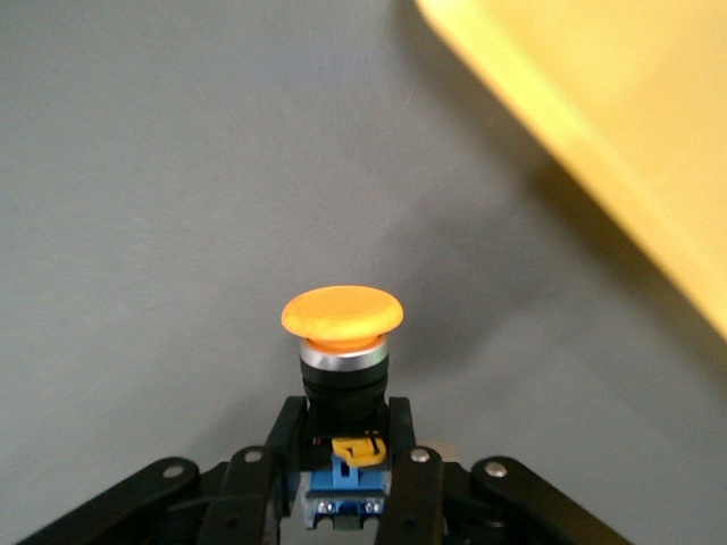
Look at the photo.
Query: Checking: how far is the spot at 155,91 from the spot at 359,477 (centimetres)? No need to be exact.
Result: 18cm
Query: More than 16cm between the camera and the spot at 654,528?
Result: yes
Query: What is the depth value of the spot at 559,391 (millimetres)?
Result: Its depth is about 236mm.
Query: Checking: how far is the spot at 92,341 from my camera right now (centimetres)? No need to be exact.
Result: It's about 22cm away.
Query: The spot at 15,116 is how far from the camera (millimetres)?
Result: Around 191mm.
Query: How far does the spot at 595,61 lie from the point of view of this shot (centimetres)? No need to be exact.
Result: The depth is 19cm.
